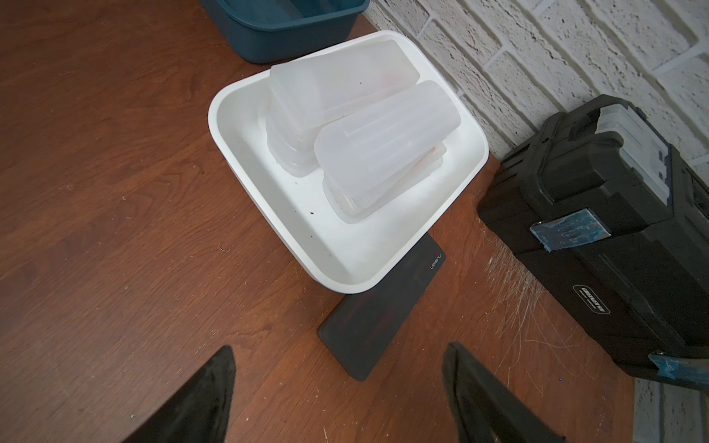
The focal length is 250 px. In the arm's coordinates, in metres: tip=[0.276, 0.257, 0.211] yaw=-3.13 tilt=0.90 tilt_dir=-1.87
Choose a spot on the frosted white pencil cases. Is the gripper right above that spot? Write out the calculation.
Frosted white pencil cases: pixel (383, 134)
Spot straight below the gripper: (275, 335)
Error right in the image ≈ 0.086 m
Error up in the image ≈ 0.200 m
Image right, in the arm's axes = (cos(yaw), sin(yaw)) = (cos(-3.13), sin(-3.13)) = (-1.000, -0.012)
Image up, in the arm's axes = (-sin(yaw), cos(yaw)) = (0.012, -1.000)
Move = error right · image right + error up · image up = 0.086 · (-1.000, -0.012) + 0.200 · (0.012, -1.000) = (-0.084, -0.201) m
Goal = tip + move = (0.276, 0.257) + (-0.084, -0.201) = (0.192, 0.056) m
Length of the move = √((-0.084)² + (-0.201)²) = 0.218 m
Lined up (within 0.02 m)? 0.218 ≥ 0.02, so no
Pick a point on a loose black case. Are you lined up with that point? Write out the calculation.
Loose black case: pixel (383, 315)
Spot straight below the gripper: (275, 335)
Error right in the image ≈ 0.117 m
Error up in the image ≈ 0.021 m
Image right, in the arm's axes = (cos(yaw), sin(yaw)) = (cos(-3.13), sin(-3.13)) = (-1.000, -0.012)
Image up, in the arm's axes = (-sin(yaw), cos(yaw)) = (0.012, -1.000)
Move = error right · image right + error up · image up = 0.117 · (-1.000, -0.012) + 0.021 · (0.012, -1.000) = (-0.117, -0.022) m
Goal = tip + move = (0.276, 0.257) + (-0.117, -0.022) = (0.159, 0.235) m
Length of the move = √((-0.117)² + (-0.022)²) = 0.119 m
Lined up (within 0.02 m)? 0.119 ≥ 0.02, so no
